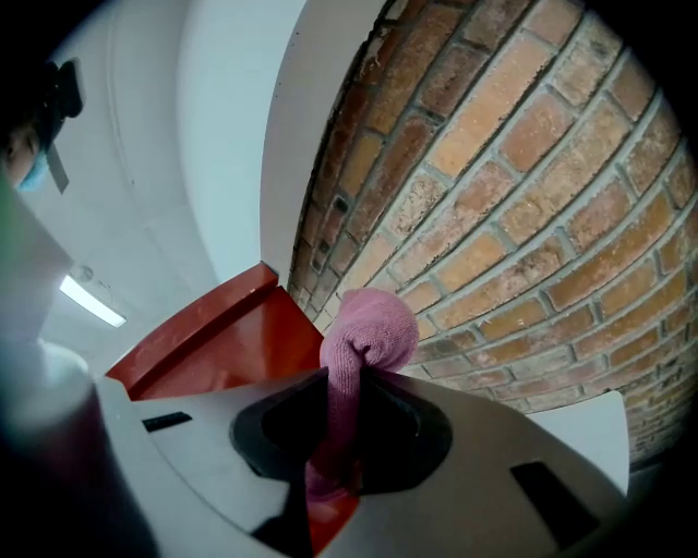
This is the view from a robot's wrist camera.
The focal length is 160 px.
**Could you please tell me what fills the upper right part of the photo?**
A brick wall

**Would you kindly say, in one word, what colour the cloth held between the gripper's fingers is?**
Pink

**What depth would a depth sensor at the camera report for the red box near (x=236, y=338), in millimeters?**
106 mm.

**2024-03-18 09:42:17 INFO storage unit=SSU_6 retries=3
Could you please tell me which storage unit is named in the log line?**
The storage unit named in the log line is SSU_6.

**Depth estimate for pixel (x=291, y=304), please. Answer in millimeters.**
139 mm.

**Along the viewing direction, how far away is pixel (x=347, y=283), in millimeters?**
410 mm.

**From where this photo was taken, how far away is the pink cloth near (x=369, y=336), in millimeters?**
97 mm.

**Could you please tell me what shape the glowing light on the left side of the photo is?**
A long, thin strip

